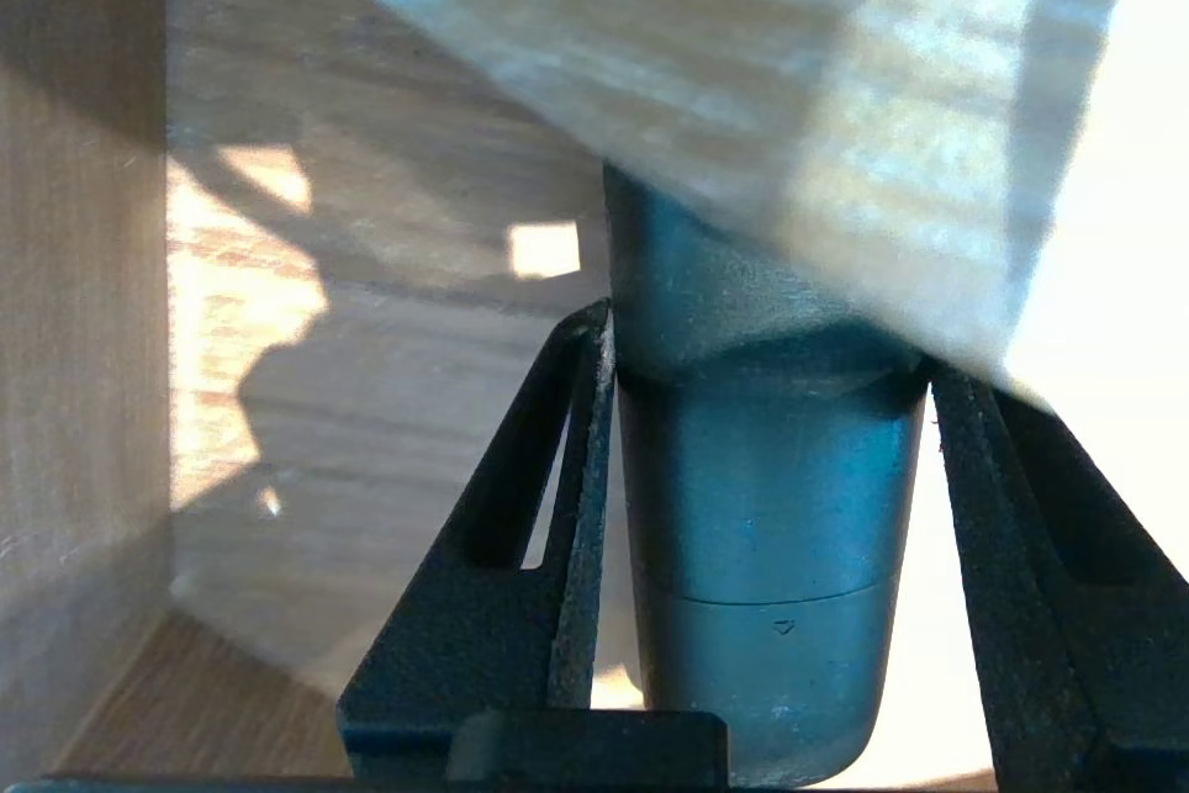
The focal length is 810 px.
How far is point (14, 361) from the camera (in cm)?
9.5
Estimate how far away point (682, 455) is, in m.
0.127
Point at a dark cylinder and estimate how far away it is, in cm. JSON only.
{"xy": [767, 387], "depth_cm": 12.0}
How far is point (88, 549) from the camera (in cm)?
12.1
